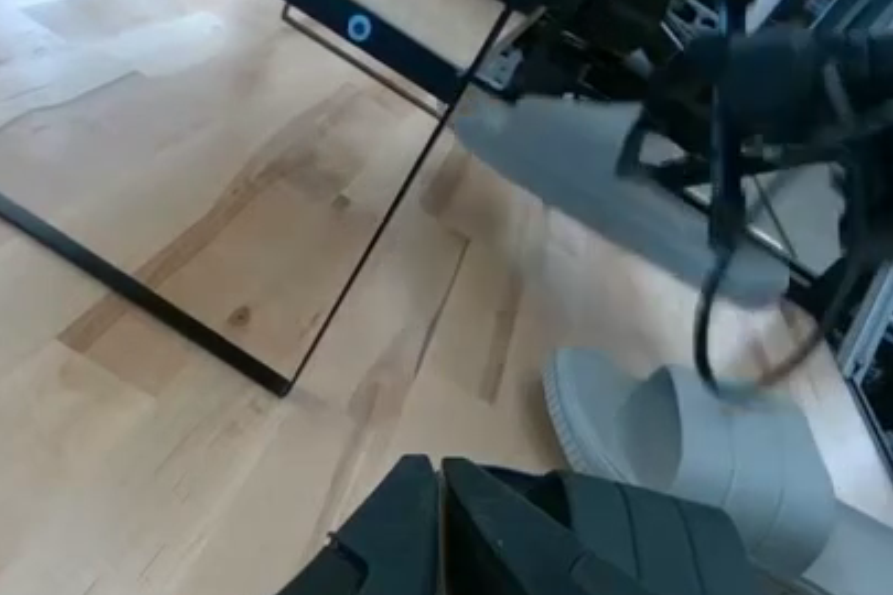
How would the gripper need to translate, in its own coordinates, for its tips to touch the light grey rubber slide seen at 550,142?
[A] right by 105 millimetres; up by 32 millimetres; forward by 391 millimetres [B] left by 105 millimetres; down by 32 millimetres; forward by 391 millimetres [C] left by 105 millimetres; up by 32 millimetres; forward by 391 millimetres [D] right by 105 millimetres; down by 32 millimetres; forward by 391 millimetres

A

